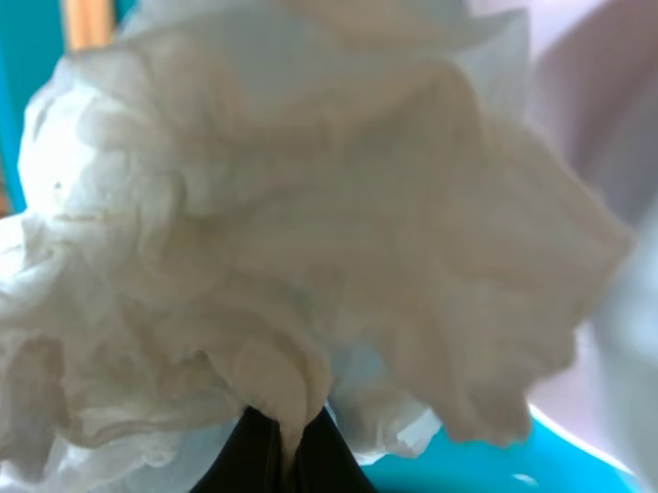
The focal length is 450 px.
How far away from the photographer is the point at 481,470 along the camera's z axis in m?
0.155

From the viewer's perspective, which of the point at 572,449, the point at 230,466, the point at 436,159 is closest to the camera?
the point at 230,466

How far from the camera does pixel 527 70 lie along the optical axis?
0.305 feet

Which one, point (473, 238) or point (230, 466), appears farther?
point (473, 238)

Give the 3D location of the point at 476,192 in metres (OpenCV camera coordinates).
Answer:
(0.029, -0.011, 0.093)

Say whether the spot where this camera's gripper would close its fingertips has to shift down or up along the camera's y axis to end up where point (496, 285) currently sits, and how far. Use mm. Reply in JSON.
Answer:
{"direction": "up", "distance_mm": 26}

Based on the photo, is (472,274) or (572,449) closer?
(472,274)

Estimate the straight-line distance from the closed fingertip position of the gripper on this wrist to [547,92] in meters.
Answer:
0.088

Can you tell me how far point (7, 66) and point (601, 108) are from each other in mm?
136

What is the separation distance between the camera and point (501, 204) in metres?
0.093

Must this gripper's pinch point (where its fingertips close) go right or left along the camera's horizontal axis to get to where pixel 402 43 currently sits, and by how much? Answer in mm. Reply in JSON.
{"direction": "right", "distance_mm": 24}

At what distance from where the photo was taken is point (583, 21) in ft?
0.312

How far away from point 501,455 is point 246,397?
11.0 centimetres

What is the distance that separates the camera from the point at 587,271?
0.099m

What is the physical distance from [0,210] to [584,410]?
17.4 cm

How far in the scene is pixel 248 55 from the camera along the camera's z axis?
86 millimetres

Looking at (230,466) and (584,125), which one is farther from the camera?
(584,125)

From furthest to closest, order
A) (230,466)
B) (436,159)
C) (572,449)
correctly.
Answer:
(572,449) → (436,159) → (230,466)

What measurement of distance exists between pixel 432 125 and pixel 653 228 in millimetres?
60

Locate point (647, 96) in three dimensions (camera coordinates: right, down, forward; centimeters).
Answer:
(6.7, -3.2, 10.1)

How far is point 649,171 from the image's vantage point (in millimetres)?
107

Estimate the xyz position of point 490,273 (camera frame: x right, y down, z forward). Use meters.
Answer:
(0.032, 0.005, 0.094)

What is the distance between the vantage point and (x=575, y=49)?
97 millimetres

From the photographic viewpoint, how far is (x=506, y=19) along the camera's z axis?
0.306 ft

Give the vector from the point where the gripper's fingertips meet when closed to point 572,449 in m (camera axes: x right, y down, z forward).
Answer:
(0.086, 0.030, 0.052)
